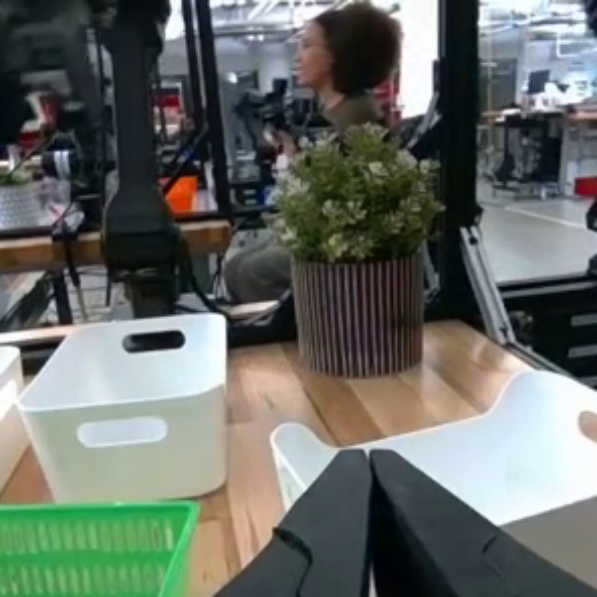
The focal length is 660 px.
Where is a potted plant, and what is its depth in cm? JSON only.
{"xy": [357, 202], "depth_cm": 60.0}
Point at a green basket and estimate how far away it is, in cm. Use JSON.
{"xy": [89, 557], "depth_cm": 37.5}
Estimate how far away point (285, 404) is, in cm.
61.8
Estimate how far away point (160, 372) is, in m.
0.63
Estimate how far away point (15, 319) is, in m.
1.94
